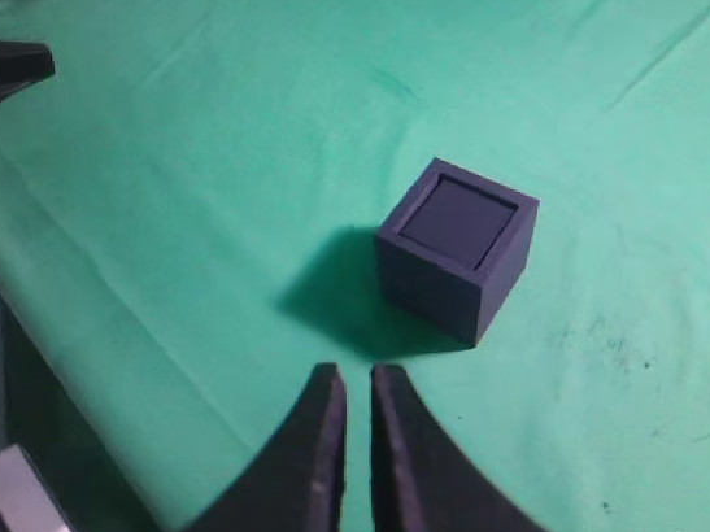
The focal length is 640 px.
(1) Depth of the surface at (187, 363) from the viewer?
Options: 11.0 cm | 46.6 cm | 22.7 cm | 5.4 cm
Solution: 46.6 cm
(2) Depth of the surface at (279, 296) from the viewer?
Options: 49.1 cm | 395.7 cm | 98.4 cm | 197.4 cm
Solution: 49.1 cm
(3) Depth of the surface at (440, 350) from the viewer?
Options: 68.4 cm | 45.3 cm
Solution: 45.3 cm
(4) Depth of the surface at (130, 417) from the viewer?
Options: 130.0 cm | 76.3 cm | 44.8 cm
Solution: 44.8 cm
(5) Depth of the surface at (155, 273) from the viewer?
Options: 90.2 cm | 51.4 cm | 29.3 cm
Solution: 51.4 cm
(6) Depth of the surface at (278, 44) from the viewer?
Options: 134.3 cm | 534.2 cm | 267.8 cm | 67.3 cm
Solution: 67.3 cm
